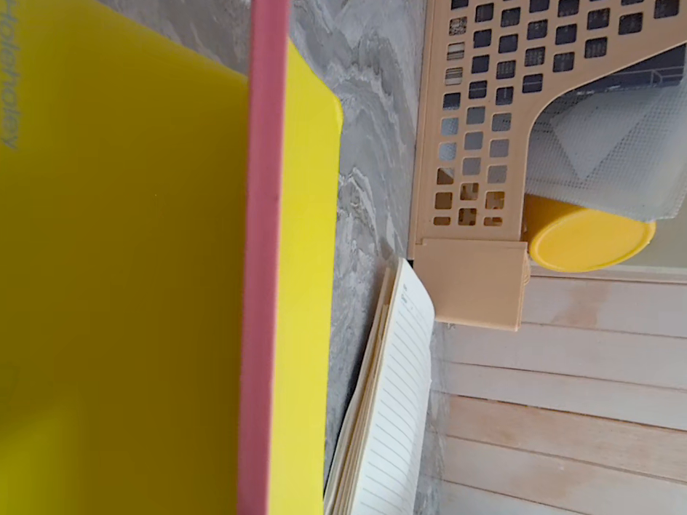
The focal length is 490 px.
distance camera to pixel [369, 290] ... 0.366 m
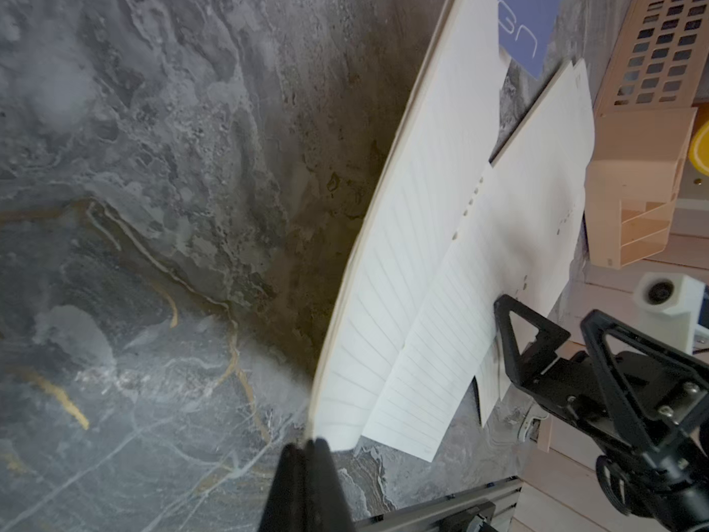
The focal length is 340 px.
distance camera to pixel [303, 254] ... 0.159 m
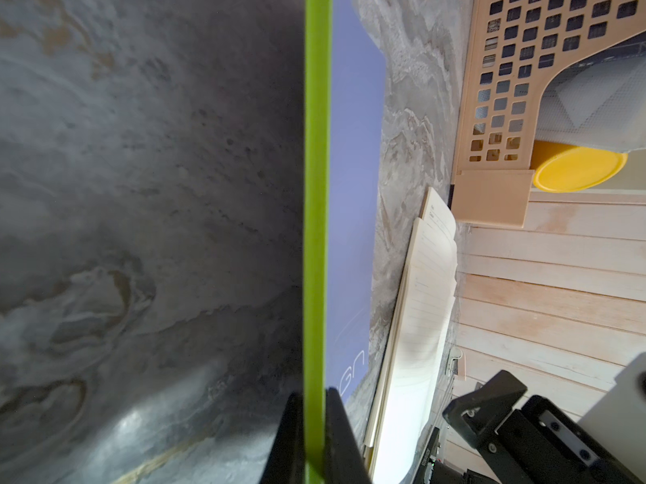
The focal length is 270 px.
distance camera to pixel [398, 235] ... 0.252 m
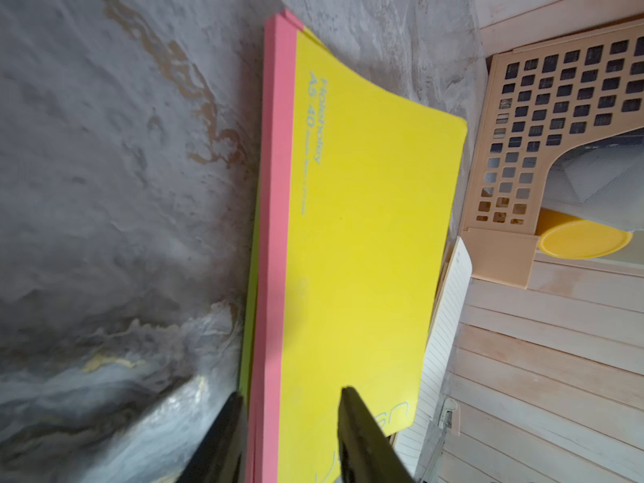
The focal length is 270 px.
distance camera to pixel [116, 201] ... 0.065 m
